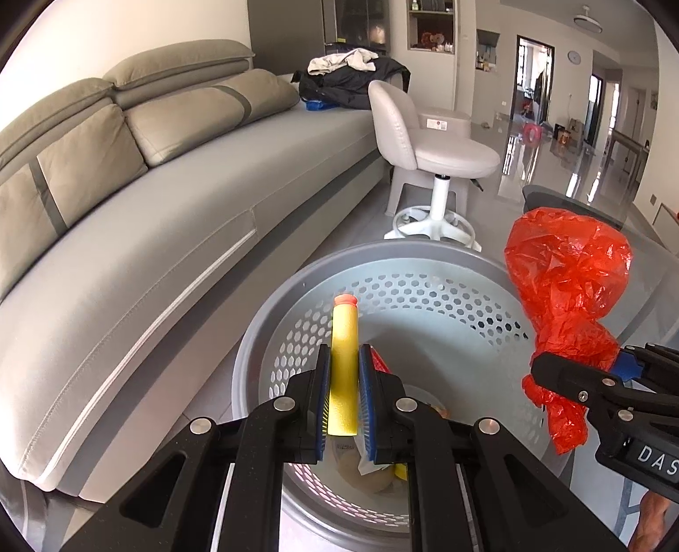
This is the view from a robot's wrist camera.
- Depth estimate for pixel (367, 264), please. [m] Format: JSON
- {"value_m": 0.262}
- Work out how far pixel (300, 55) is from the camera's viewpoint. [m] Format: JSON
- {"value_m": 1.142}
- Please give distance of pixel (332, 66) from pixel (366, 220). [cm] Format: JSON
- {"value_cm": 69.6}
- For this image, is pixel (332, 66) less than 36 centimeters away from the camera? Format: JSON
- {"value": false}
